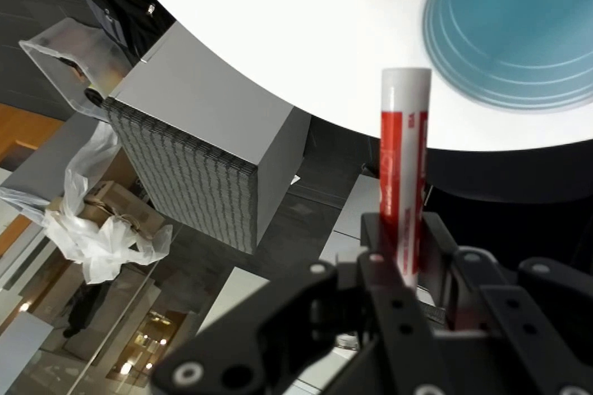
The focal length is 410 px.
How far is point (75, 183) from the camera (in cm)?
204.8
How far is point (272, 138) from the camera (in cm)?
118.3
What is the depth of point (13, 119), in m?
3.193
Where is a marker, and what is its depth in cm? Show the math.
Pixel: (404, 154)
Edge pixels: (380, 174), (424, 177)
Span in the image = sqrt((424 - 380)^2 + (177 - 174)^2) = 44 px
True span: about 1.6 cm
Depth = focal length * true span / span in the image = 410 * 1.6 / 44 = 14.9 cm
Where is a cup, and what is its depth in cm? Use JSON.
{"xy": [539, 47], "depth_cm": 20.7}
